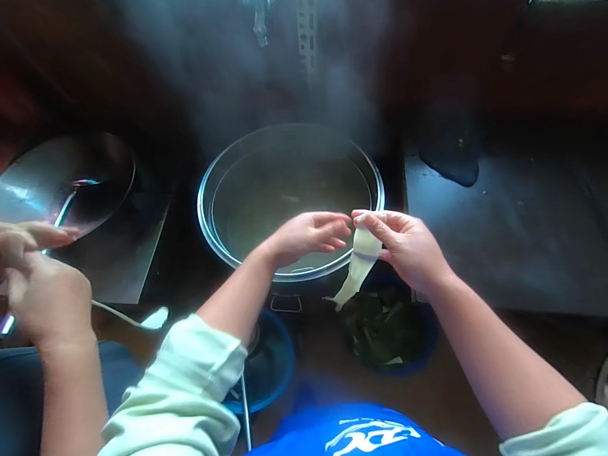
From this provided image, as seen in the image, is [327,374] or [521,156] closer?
[521,156]

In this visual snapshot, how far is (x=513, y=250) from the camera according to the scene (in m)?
0.647

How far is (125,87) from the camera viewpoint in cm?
79.8

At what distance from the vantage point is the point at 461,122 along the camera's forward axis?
77.2 cm

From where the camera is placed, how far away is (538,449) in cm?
26.0

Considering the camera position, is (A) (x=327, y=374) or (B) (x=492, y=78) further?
(A) (x=327, y=374)

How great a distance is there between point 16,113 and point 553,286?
154.2 centimetres

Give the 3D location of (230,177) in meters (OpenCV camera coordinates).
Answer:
(-0.236, -0.162, 0.898)

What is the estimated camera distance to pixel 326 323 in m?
1.255

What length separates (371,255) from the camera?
41.7cm

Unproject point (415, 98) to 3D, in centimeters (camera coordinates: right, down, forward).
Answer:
(30.0, -34.9, 75.7)

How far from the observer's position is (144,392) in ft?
0.901

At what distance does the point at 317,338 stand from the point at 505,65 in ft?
3.749

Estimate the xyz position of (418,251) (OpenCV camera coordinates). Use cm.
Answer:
(13.6, 2.8, 33.3)

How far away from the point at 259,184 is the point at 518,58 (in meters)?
0.778

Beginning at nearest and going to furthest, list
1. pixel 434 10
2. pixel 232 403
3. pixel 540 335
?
pixel 434 10 → pixel 232 403 → pixel 540 335

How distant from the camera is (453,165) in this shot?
2.450ft

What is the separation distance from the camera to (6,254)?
13.41 inches

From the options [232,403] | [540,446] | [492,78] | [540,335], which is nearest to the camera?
[540,446]

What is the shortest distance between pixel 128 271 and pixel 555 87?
4.003 feet

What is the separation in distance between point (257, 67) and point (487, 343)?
0.849m

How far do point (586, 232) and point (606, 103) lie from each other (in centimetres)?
31.7

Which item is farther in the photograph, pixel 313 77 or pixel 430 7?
pixel 313 77
